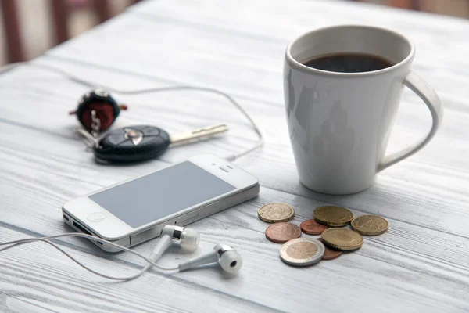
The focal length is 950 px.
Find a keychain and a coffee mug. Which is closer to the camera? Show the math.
Keychain: pixel (127, 136), depth ≈ 65.9 cm
Coffee mug: pixel (349, 106), depth ≈ 57.0 cm
Depths: 57.0 < 65.9
Closer to the camera: coffee mug
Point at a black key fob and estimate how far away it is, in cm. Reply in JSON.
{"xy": [131, 145], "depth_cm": 64.9}
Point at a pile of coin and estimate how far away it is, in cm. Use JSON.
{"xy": [318, 227], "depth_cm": 57.8}
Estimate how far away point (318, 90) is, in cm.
56.9
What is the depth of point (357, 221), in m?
0.582
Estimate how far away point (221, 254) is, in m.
0.544
